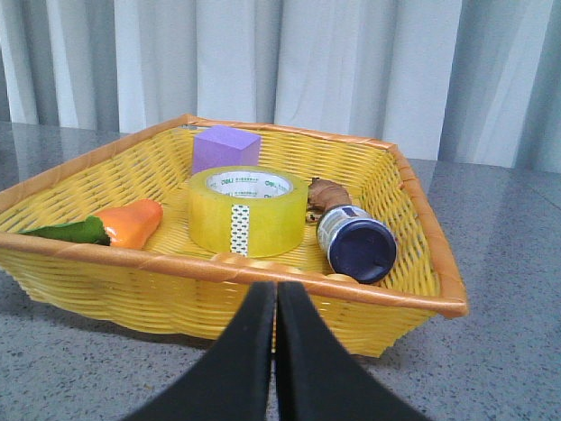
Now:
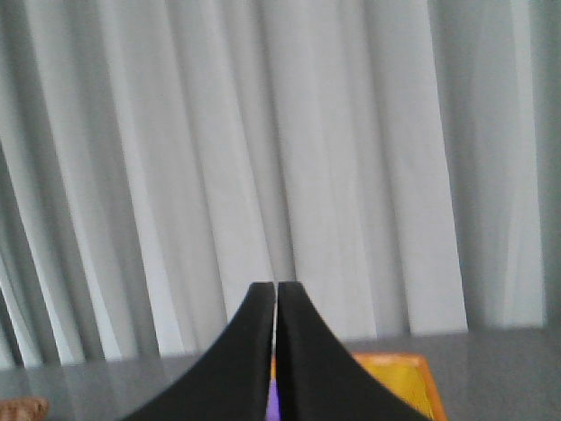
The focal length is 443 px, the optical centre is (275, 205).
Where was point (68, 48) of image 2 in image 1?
out of view
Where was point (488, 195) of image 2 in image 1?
[499, 10]
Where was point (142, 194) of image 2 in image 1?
out of view
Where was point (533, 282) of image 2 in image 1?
[516, 118]
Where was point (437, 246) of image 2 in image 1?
[432, 61]
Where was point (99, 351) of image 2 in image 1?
[53, 122]
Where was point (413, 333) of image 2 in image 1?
hidden
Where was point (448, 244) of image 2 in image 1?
[443, 61]
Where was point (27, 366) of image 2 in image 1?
out of view
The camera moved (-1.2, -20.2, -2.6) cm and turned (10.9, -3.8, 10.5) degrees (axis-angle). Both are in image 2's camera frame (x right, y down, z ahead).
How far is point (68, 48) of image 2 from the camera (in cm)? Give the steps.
In image 1: out of view, so can't triangulate
Estimated depth ~ 73.7 cm
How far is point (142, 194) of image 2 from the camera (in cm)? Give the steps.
In image 1: out of view, so can't triangulate
Estimated depth ~ 75.7 cm
